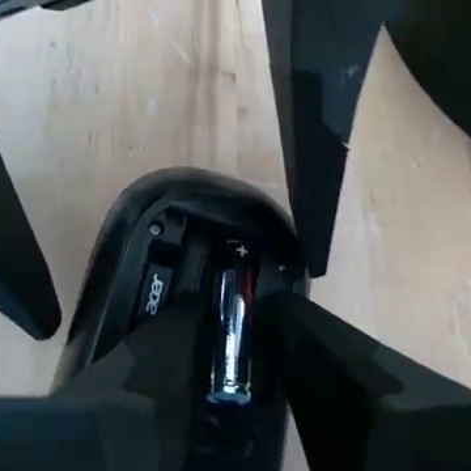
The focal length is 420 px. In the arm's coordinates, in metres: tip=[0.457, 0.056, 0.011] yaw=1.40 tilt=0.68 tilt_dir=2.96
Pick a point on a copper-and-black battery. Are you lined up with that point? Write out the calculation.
Copper-and-black battery: pixel (236, 270)
Spot straight below the gripper: (242, 308)
Error right in the image ≈ -0.003 m
Error up in the image ≈ 0.007 m
Image right, in the arm's axes = (cos(yaw), sin(yaw)) = (cos(1.40), sin(1.40)) = (0.170, 0.985)
Image up, in the arm's axes = (-sin(yaw), cos(yaw)) = (-0.985, 0.170)
Move = error right × image right + error up × image up = -0.003 × (0.170, 0.985) + 0.007 × (-0.985, 0.170) = (-0.007, -0.002) m
Target = tip + move = (0.457, 0.056) + (-0.007, -0.002) = (0.450, 0.054) m
Distance to move = √((-0.007)² + (-0.002)²) = 0.007 m
Lined up (within 0.02 m)? 0.007 < 0.02, so yes
